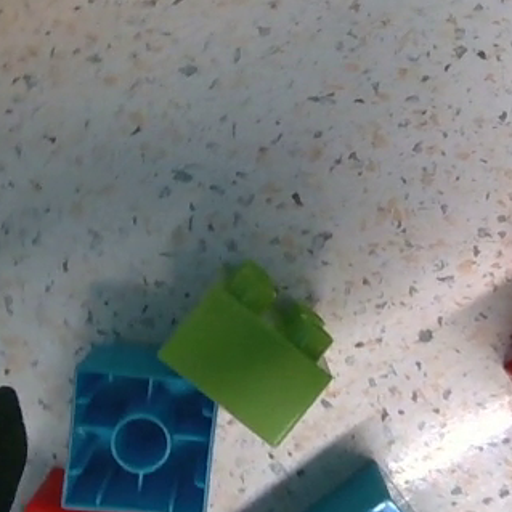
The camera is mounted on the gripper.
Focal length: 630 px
Q: if the fingers only open to 0.6 inches, is the small lime green brick at (251, 347) too wide for them?
a) No
b) Yes
A: b
Q: Toward the small blue plastic brick at (143, 424): must the small lime green brick at (251, 347) shift left or right in the frame?
a) left
b) right
A: a
Q: Image-space vertical direction needed to move the small blue plastic brick at (143, 424) onto the small lime green brick at (251, 347): up or down?
a) up
b) down
A: a
